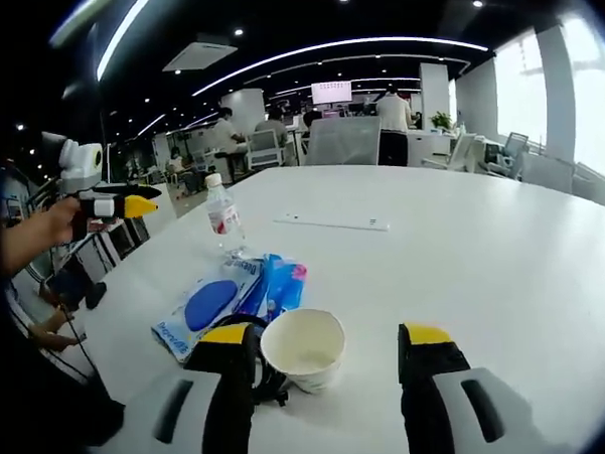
Measured from the camera, is point (441, 134) farther than point (328, 237)?
A: Yes
B: No
A
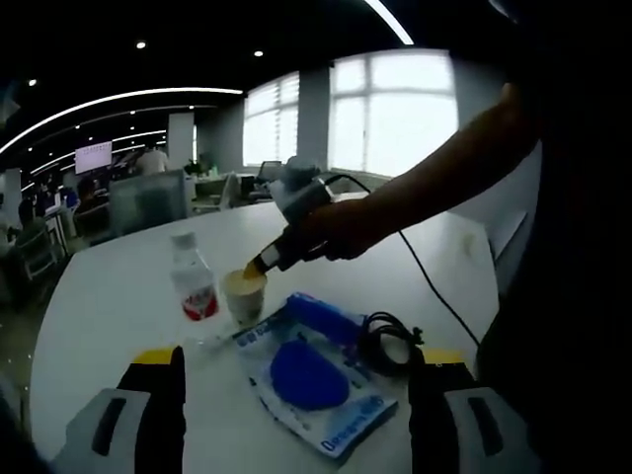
Measured from the camera, is point (375, 135) farther than point (136, 198)?
A: No
B: Yes
B
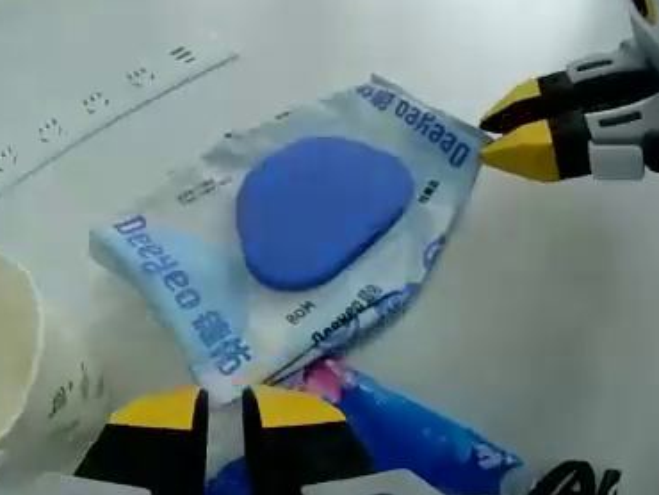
Measured from the camera, is point (339, 152) farther than point (262, 70)?
A: No
B: Yes
A
